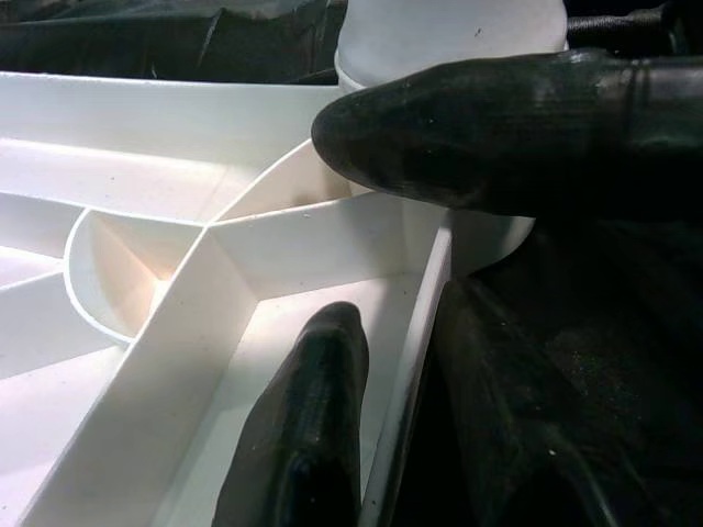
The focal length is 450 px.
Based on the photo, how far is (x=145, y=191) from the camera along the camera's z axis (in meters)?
0.184

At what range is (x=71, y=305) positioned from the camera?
0.129m

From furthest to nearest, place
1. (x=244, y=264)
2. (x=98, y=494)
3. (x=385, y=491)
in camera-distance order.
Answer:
(x=244, y=264) → (x=98, y=494) → (x=385, y=491)

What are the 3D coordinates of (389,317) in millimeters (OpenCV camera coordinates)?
(10, 16, 126)

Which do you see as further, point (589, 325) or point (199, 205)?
point (199, 205)

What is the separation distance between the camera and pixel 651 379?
9.0cm

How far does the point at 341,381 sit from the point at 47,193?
0.608 feet

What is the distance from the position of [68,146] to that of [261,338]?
0.494 ft

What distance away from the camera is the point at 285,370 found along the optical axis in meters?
0.073

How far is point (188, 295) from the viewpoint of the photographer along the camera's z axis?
0.114 metres

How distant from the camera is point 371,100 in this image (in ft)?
0.278

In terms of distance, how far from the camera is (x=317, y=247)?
0.124 metres

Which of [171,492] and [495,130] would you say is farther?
[171,492]

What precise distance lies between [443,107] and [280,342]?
0.277ft

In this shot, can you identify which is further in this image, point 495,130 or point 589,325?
point 589,325

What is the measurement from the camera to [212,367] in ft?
0.413

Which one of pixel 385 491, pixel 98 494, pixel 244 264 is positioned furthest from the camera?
pixel 244 264

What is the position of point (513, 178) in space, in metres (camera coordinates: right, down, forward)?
(0.025, -0.013, 0.071)

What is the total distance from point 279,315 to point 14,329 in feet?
0.254

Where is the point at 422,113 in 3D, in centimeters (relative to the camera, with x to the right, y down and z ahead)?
(1.1, -2.5, 7.6)

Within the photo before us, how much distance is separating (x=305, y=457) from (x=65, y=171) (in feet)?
0.660

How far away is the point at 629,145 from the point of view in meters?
0.061

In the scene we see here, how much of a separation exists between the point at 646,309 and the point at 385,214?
0.205 ft
